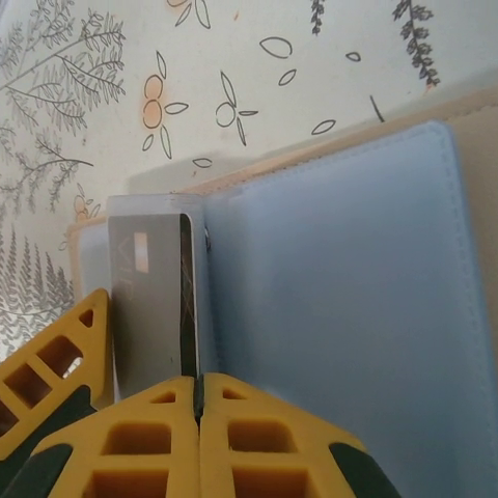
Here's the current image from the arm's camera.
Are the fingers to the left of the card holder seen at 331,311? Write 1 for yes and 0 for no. 1
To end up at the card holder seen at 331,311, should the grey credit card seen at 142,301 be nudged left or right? Right
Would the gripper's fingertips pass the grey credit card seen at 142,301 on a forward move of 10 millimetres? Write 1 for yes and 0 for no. 0
